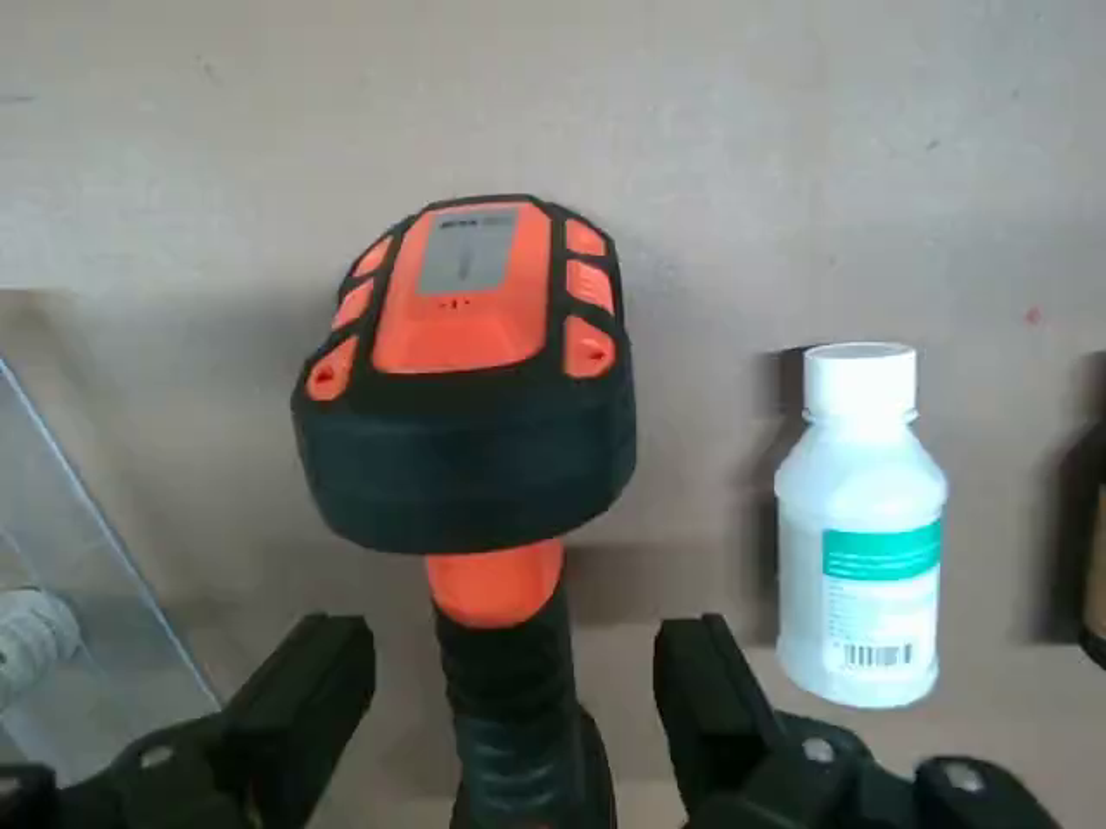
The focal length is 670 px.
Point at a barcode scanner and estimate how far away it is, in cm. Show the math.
Pixel: (462, 401)
Opposite edges: (322, 514), (603, 510)
Apparent size = √((603 − 322)² + (514 − 510)²) = 281 px
Real size ≈ 5.2 cm
Distance = focal length × real size ÷ apparent size = 670 × 5.2 ÷ 281 = 12.4 cm
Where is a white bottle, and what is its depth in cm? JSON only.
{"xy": [861, 493], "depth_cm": 17.6}
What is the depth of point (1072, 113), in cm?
18.7
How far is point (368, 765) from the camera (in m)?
0.242
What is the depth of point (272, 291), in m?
0.199
